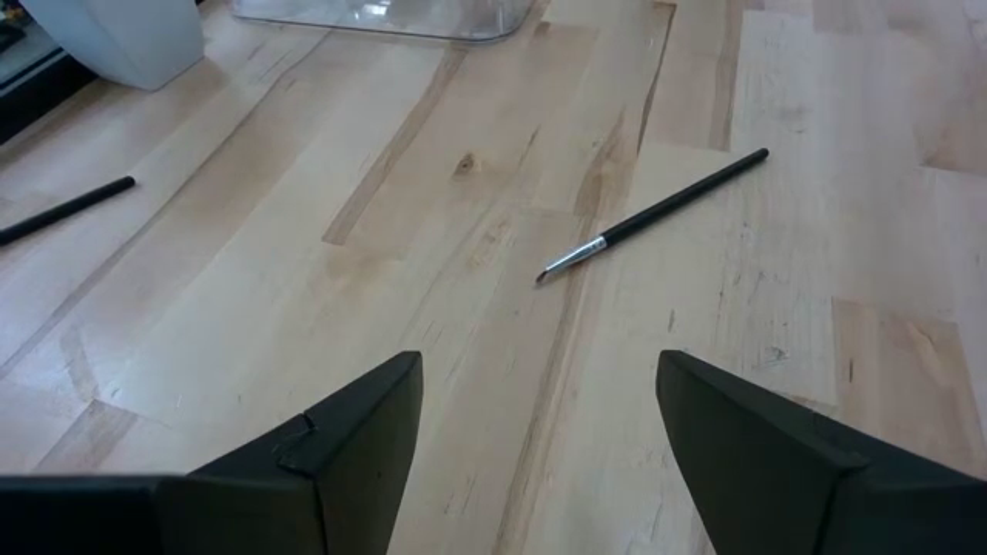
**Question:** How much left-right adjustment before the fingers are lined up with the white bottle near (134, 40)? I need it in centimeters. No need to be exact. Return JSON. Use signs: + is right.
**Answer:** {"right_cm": -23}

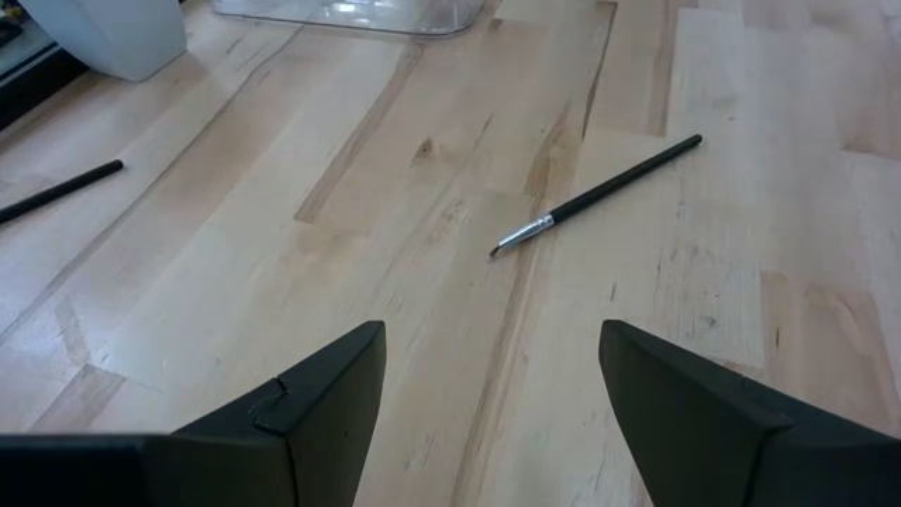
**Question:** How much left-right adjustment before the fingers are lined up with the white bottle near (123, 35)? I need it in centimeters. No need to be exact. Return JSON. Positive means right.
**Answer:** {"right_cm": -23}

